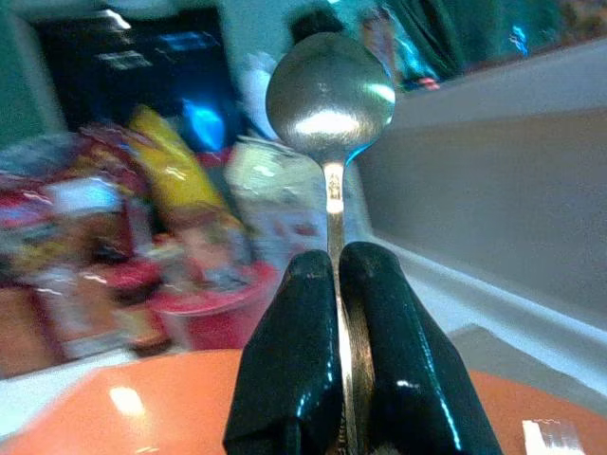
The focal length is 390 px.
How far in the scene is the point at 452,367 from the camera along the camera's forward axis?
6.0 centimetres

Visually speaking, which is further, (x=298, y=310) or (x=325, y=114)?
(x=325, y=114)

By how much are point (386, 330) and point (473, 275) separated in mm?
387

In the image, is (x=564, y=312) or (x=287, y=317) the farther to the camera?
(x=564, y=312)

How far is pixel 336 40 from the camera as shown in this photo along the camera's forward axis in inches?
5.23

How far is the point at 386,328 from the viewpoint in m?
0.06

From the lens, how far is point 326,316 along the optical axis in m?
0.07

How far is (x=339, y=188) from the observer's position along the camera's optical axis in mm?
119

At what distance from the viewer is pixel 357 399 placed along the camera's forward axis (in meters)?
0.07

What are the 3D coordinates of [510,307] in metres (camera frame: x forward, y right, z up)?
(0.361, 0.191, -0.075)

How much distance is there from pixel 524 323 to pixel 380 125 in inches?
11.82

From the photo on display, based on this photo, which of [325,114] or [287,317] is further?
[325,114]

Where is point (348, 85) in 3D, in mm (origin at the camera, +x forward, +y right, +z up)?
(126, 14, 46)

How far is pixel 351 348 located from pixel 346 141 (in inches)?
2.88

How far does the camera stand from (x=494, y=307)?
37.6 cm

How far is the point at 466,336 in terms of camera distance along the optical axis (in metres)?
0.35

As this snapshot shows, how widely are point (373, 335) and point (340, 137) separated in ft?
0.25
